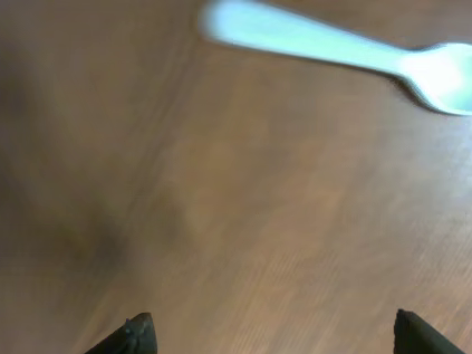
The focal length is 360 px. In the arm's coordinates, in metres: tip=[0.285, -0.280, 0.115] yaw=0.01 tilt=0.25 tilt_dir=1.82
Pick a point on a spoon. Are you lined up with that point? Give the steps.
Spoon: at (465, 82)
Going straight down, the gripper lands at: (279, 220)
Error right in the picture ≈ 0.096 m
Error up in the picture ≈ 0.077 m
Picture right, in the arm's axes = (cos(yaw), sin(yaw)) = (cos(0.01), sin(0.01)) = (1.000, 0.010)
Picture up, in the arm's axes = (-sin(yaw), cos(yaw)) = (-0.010, 1.000)
Move = error right * picture right + error up * picture up = 0.096 * (1.000, 0.010) + 0.077 * (-0.010, 1.000) = (0.095, 0.078) m
New position = tip + move = (0.285, -0.280) + (0.095, 0.078) = (0.380, -0.202) m
Distance to move = sqrt(0.095^2 + 0.078^2) = 0.123 m
Lined up (within 0.02 m)? 0.123 >= 0.02, so no
